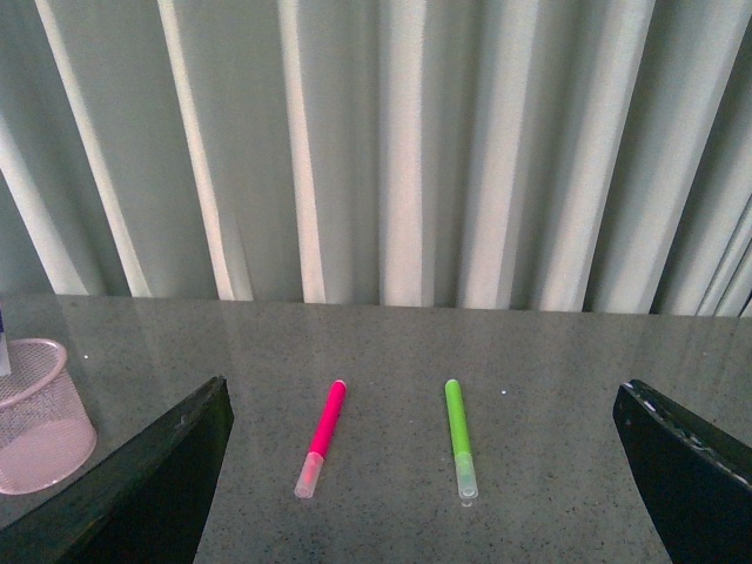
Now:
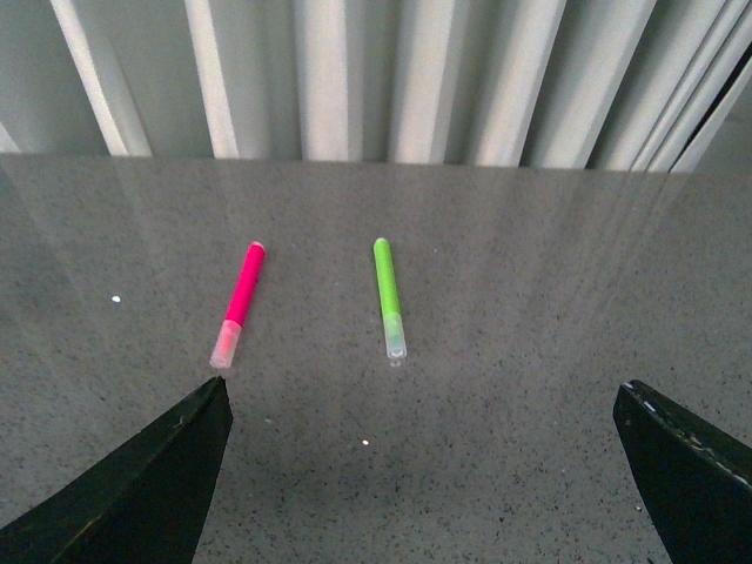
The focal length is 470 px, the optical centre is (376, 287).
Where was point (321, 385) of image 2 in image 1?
[395, 522]
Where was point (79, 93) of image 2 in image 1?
[202, 250]
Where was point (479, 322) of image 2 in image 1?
[550, 466]
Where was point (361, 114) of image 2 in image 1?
[433, 266]
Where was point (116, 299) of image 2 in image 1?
hidden
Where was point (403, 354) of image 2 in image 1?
[474, 494]
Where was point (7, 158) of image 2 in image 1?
[142, 301]
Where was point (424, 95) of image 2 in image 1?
[490, 251]
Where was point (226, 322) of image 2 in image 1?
[310, 454]
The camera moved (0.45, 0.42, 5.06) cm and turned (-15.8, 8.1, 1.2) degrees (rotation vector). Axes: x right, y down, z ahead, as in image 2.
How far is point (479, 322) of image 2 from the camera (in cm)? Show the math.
Match in image 1: (550, 466)
Lens distortion: small
Corrected for the turn = (550, 466) rotated by (15.8, -8.1, -1.2) degrees = (472, 322)
Parallax in x = 472 − 479 = -7 px, too small to triangulate
Depth by eye ≈ 40.2 cm
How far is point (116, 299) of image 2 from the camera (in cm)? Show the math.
Match in image 1: hidden, so can't triangulate
Depth by eye ≈ 39.6 cm
